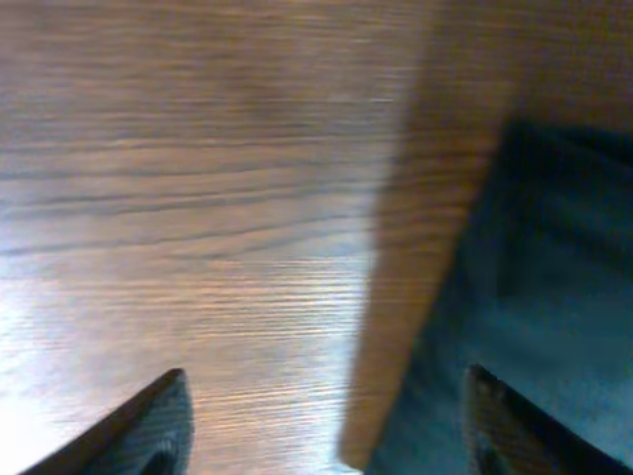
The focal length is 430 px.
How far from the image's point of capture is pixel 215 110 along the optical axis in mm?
113

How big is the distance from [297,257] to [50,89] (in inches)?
3.09

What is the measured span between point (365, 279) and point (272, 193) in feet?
0.145

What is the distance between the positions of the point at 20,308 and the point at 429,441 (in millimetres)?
159

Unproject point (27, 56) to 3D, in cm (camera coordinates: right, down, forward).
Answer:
(-6.7, -4.2, 10.0)

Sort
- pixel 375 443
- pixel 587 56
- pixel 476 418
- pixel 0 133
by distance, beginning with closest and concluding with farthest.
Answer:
pixel 476 418 < pixel 0 133 < pixel 587 56 < pixel 375 443

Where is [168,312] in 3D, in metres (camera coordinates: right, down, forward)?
(-0.046, 0.023, 0.135)

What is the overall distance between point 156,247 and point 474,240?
10.2cm

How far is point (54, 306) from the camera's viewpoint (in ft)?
0.416

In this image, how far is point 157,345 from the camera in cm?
13.9

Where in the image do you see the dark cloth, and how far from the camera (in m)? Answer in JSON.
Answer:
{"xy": [592, 265], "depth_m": 0.148}

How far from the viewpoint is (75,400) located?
142mm

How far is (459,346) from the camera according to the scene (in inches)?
6.26

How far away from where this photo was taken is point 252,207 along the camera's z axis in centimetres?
12.6

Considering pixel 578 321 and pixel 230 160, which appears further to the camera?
pixel 578 321

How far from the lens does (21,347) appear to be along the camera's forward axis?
130mm

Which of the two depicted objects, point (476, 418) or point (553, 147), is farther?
point (553, 147)

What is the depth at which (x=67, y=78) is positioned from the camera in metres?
0.104
